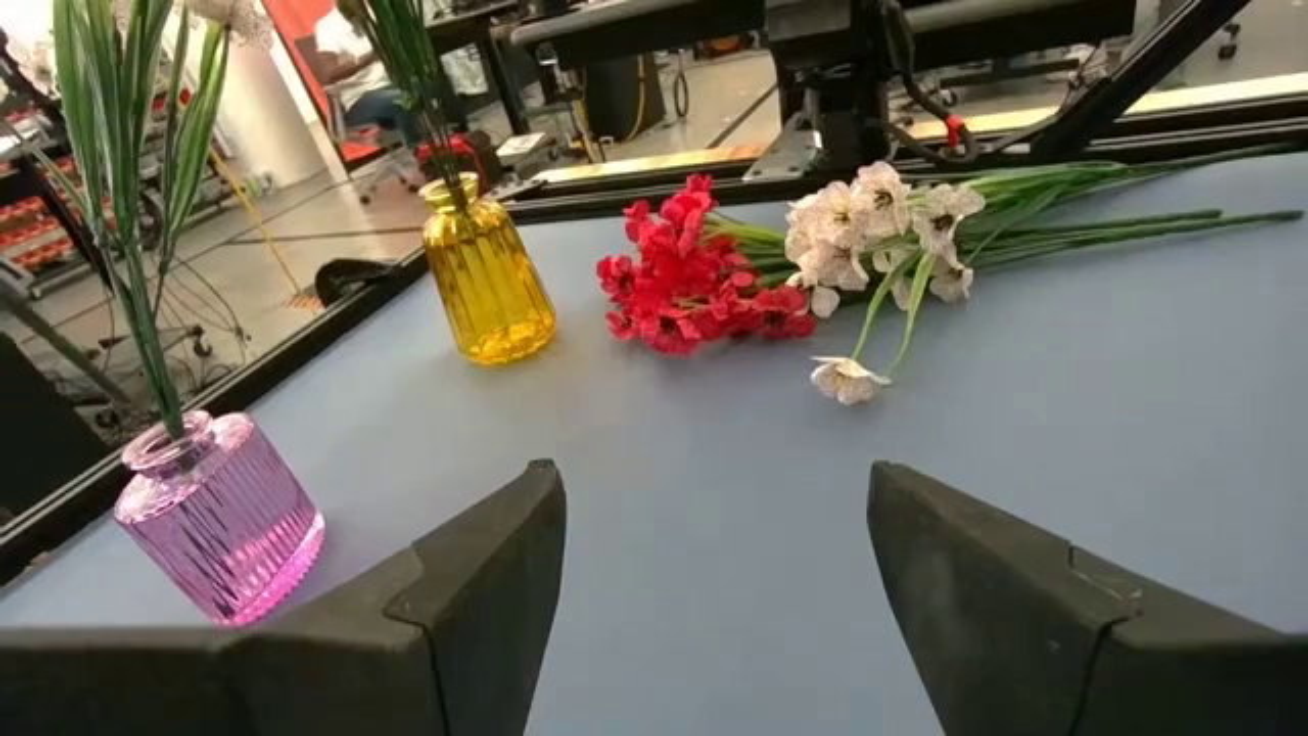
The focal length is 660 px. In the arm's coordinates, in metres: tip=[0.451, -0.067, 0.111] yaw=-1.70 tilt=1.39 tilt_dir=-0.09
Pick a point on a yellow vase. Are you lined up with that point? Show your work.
Yellow vase: pixel (487, 277)
Spot straight below the gripper: below the image
Error right in the image ≈ -0.128 m
Error up in the image ≈ 0.286 m
Image right, in the arm's axes = (cos(yaw), sin(yaw)) = (cos(-1.70), sin(-1.70)) = (-0.129, -0.992)
Image up, in the arm's axes = (-sin(yaw), cos(yaw)) = (0.992, -0.129)
Move = error right × image right + error up × image up = -0.128 × (-0.129, -0.992) + 0.286 × (0.992, -0.129) = (0.300, 0.090) m
Target = tip + move = (0.451, -0.067) + (0.300, 0.090) = (0.751, 0.023) m
Distance to move = √(0.300² + 0.090²) = 0.313 m
Lined up (within 0.02 m)? 0.313 ≥ 0.02, so no
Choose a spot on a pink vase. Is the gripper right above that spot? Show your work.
Pink vase: pixel (215, 510)
Spot straight below the gripper: below the image
Error right in the image ≈ -0.209 m
Error up in the image ≈ 0.115 m
Image right, in the arm's axes = (cos(yaw), sin(yaw)) = (cos(-1.70), sin(-1.70)) = (-0.129, -0.992)
Image up, in the arm's axes = (-sin(yaw), cos(yaw)) = (0.992, -0.129)
Move = error right × image right + error up × image up = -0.209 × (-0.129, -0.992) + 0.115 × (0.992, -0.129) = (0.141, 0.192) m
Target = tip + move = (0.451, -0.067) + (0.141, 0.192) = (0.592, 0.125) m
Distance to move = √(0.141² + 0.192²) = 0.238 m
Lined up (within 0.02 m)? 0.238 ≥ 0.02, so no
